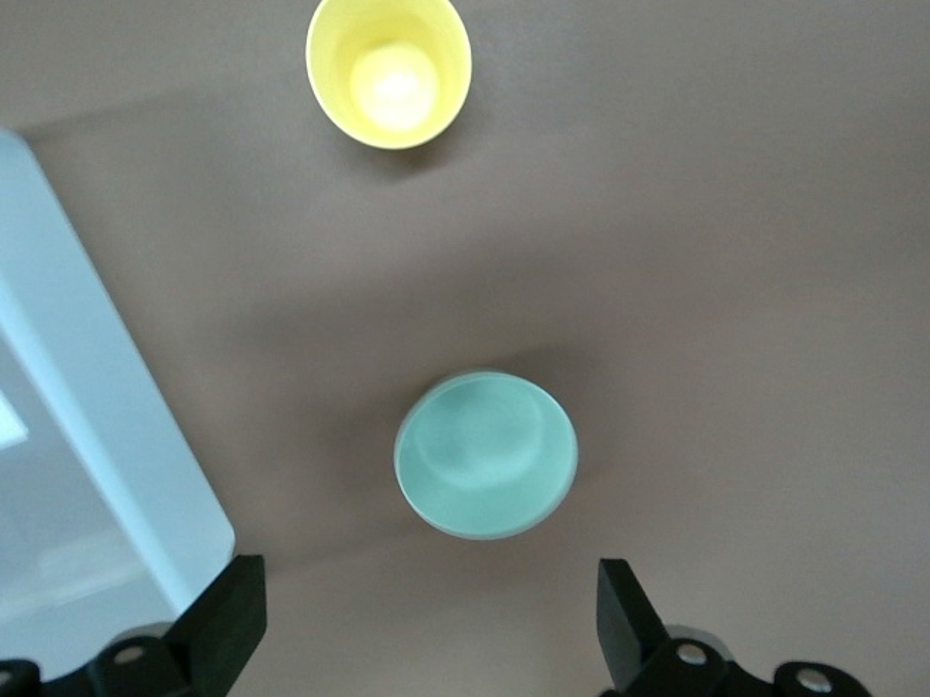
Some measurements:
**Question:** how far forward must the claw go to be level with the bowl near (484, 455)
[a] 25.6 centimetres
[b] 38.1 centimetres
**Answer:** a

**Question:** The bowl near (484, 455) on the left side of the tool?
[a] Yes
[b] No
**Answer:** b

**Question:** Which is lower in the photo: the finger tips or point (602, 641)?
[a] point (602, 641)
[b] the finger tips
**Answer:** a

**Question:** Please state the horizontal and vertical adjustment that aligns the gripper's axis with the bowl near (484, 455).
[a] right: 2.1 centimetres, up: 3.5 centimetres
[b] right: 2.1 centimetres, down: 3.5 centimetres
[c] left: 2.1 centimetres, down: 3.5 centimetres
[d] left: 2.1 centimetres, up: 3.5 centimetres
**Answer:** b

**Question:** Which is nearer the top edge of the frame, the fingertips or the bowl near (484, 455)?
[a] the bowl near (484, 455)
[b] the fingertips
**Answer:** a

